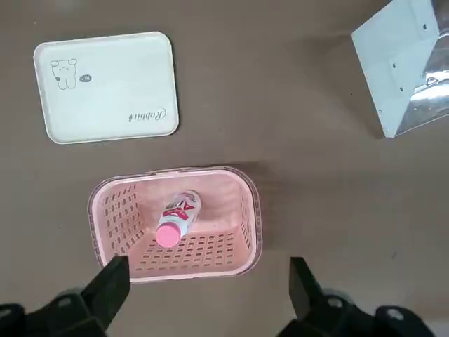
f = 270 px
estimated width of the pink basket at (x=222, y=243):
7.9 inches
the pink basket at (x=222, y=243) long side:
11.8 inches
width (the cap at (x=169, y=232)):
1.6 inches
